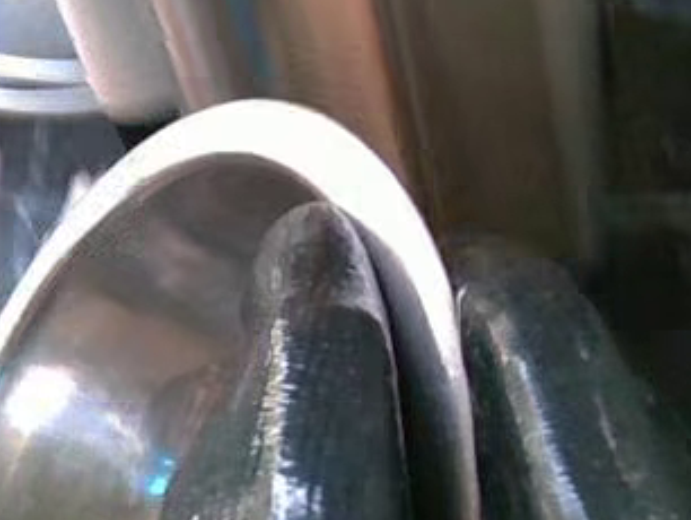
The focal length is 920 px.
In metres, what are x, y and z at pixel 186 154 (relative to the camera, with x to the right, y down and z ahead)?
(-0.023, -0.015, 0.126)

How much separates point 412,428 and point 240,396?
17 mm

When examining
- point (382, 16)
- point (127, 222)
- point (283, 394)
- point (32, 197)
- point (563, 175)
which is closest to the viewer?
point (283, 394)

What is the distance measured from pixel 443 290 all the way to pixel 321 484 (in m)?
0.027

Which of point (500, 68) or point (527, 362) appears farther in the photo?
point (500, 68)

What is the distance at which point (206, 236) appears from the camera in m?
0.138

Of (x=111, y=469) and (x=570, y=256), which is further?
(x=570, y=256)

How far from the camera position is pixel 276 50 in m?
0.205

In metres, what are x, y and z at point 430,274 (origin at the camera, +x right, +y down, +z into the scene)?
(0.007, 0.001, 0.081)

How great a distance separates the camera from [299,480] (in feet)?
0.190

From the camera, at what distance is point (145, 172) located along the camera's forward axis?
0.132 meters

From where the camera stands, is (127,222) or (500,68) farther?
(500,68)

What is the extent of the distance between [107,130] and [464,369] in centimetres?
33.5

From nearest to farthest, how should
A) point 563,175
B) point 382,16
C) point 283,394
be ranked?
point 283,394
point 382,16
point 563,175

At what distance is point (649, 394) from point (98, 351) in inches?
4.15

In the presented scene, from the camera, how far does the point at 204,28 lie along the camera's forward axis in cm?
19.9

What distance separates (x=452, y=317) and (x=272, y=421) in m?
0.023

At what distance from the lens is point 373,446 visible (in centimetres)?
6.2

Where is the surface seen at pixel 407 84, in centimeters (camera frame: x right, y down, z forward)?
(1.4, -4.1, 21.3)

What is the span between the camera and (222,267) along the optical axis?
143 millimetres

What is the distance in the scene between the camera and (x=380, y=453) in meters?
0.062

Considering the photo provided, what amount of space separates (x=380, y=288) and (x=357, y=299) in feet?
0.039

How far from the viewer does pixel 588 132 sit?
0.233 metres
